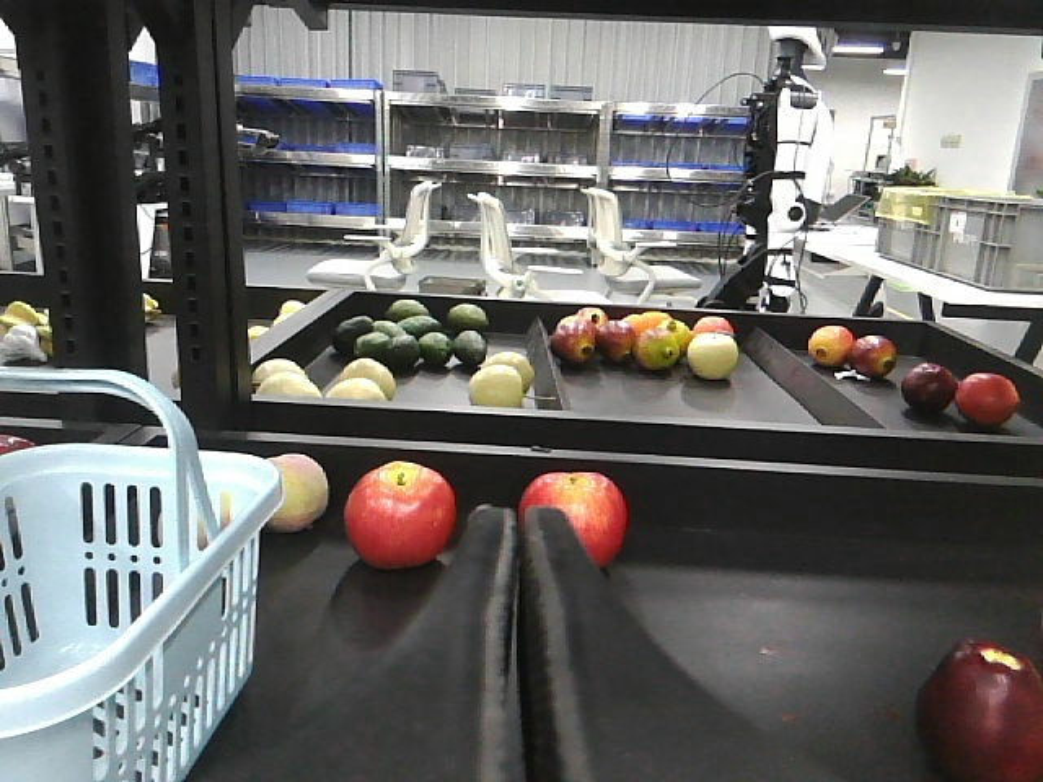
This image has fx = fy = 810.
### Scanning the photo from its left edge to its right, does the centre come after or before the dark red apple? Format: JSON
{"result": "before"}

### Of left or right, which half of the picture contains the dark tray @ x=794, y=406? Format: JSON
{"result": "right"}

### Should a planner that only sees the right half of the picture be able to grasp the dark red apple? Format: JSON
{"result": "yes"}

